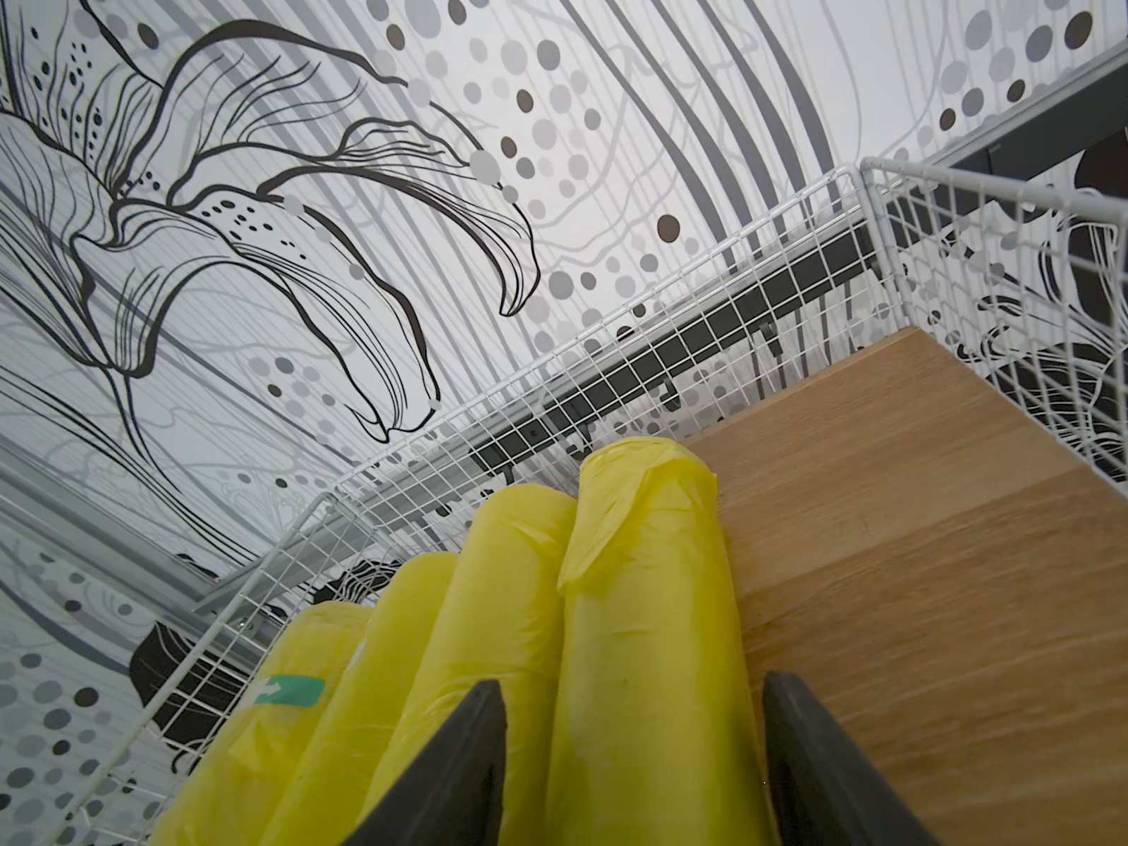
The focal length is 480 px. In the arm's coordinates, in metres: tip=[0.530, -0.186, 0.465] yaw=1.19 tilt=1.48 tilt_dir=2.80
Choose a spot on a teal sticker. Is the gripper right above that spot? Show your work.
Teal sticker: pixel (287, 691)
Spot straight below the gripper: (630, 695)
Offset right in the image ≈ -0.142 m
Offset up in the image ≈ 0.042 m
Image right, in the arm's axes = (cos(yaw), sin(yaw)) = (cos(1.19), sin(1.19)) = (0.372, 0.928)
Image up, in the arm's axes = (-sin(yaw), cos(yaw)) = (-0.928, 0.372)
Move = offset right * image right + offset up * image up = -0.142 * (0.372, 0.928) + 0.042 * (-0.928, 0.372) = (-0.092, -0.116) m
Target = tip + move = (0.530, -0.186) + (-0.092, -0.116) = (0.438, -0.302) m
Length of the move = sqrt((-0.092)^2 + (-0.116)^2) = 0.148 m
Lined up (within 0.02 m)? 0.148 >= 0.02, so no
